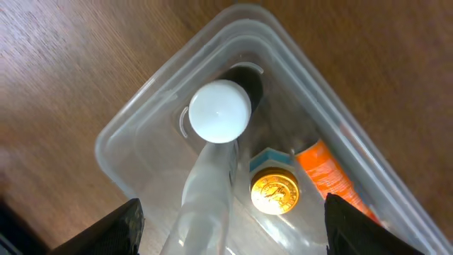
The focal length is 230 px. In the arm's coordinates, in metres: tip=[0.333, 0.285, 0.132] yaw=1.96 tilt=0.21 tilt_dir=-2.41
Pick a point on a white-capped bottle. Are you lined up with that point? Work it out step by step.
White-capped bottle: pixel (220, 112)
Where the gripper would land: (235, 129)
Offset right in the image ≈ -0.006 m
Offset up in the image ≈ 0.033 m
Image right, in the arm's axes = (cos(yaw), sin(yaw)) = (cos(1.96), sin(1.96)) = (-0.379, 0.925)
Image up, in the arm's axes = (-sin(yaw), cos(yaw)) = (-0.925, -0.379)
Move = offset right × image right + offset up × image up = -0.006 × (-0.379, 0.925) + 0.033 × (-0.925, -0.379) = (-0.028, -0.018) m
Goal = tip + move = (0.333, 0.285) + (-0.028, -0.018) = (0.305, 0.267) m
Distance to move = √((-0.028)² + (-0.018)²) = 0.033 m
Lined up (within 0.02 m)? 0.033 ≥ 0.02, so no
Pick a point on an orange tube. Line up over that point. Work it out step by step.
Orange tube: pixel (330, 170)
Where the gripper would land: (235, 129)
Offset right in the image ≈ 0.088 m
Offset up in the image ≈ -0.031 m
Image right, in the arm's axes = (cos(yaw), sin(yaw)) = (cos(1.96), sin(1.96)) = (-0.379, 0.925)
Image up, in the arm's axes = (-sin(yaw), cos(yaw)) = (-0.925, -0.379)
Move = offset right × image right + offset up × image up = 0.088 × (-0.379, 0.925) + (-0.031) × (-0.925, -0.379) = (-0.005, 0.093) m
Goal = tip + move = (0.333, 0.285) + (-0.005, 0.093) = (0.328, 0.378) m
Distance to move = √((-0.005)² + 0.093²) = 0.093 m
Lined up already (within 0.02 m)? 0.093 ≥ 0.02, so no
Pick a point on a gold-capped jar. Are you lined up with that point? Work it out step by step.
Gold-capped jar: pixel (274, 191)
Where the gripper would land: (235, 129)
Offset right in the image ≈ 0.034 m
Offset up in the image ≈ -0.038 m
Image right, in the arm's axes = (cos(yaw), sin(yaw)) = (cos(1.96), sin(1.96)) = (-0.379, 0.925)
Image up, in the arm's axes = (-sin(yaw), cos(yaw)) = (-0.925, -0.379)
Move = offset right × image right + offset up × image up = 0.034 × (-0.379, 0.925) + (-0.038) × (-0.925, -0.379) = (0.022, 0.046) m
Goal = tip + move = (0.333, 0.285) + (0.022, 0.046) = (0.355, 0.331) m
Distance to move = √(0.022² + 0.046²) = 0.051 m
Lined up (within 0.02 m)? 0.051 ≥ 0.02, so no
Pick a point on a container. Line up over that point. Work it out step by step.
Container: pixel (144, 106)
Where the gripper would land: (235, 129)
Offset right in the image ≈ -0.093 m
Offset up in the image ≈ 0.022 m
Image right, in the arm's axes = (cos(yaw), sin(yaw)) = (cos(1.96), sin(1.96)) = (-0.379, 0.925)
Image up, in the arm's axes = (-sin(yaw), cos(yaw)) = (-0.925, -0.379)
Move = offset right × image right + offset up × image up = -0.093 × (-0.379, 0.925) + 0.022 × (-0.925, -0.379) = (0.015, -0.094) m
Goal = tip + move = (0.333, 0.285) + (0.015, -0.094) = (0.348, 0.191) m
Distance to move = √(0.015² + (-0.094)²) = 0.095 m
Lined up already (within 0.02 m)? 0.095 ≥ 0.02, so no
